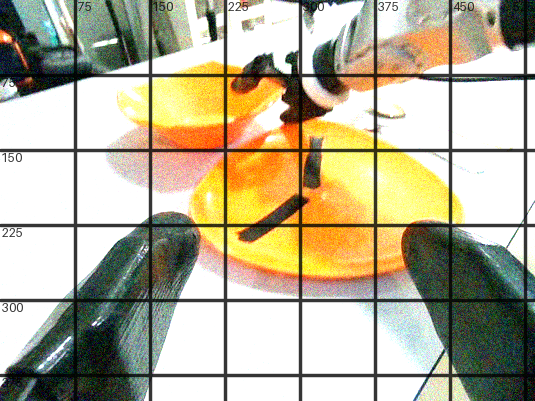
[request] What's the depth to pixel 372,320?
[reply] The camera is separated from pixel 372,320 by 22.4 cm.
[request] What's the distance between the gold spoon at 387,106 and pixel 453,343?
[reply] Pixel 453,343 lies at a distance from the gold spoon at 387,106 of about 42.8 cm.
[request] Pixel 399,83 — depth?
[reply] In this image, the depth of pixel 399,83 is roughly 26.0 cm.
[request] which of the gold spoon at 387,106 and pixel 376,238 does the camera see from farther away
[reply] Comparing how far the gold spoon at 387,106 and pixel 376,238 are from the camera, the farther is the gold spoon at 387,106.
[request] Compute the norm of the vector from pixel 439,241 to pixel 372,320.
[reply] The estimated distance from pixel 372,320 to pixel 439,241 is 15.8 cm.
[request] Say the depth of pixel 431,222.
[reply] The distance from the camera to pixel 431,222 comes out to 9.3 cm.
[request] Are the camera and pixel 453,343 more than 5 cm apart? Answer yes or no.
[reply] yes
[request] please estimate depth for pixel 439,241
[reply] From where the picture was taken, pixel 439,241 is about 8.4 cm away.
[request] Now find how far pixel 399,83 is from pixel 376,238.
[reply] In the real scene, pixel 376,238 and pixel 399,83 are separated by 12.2 cm, point to point.
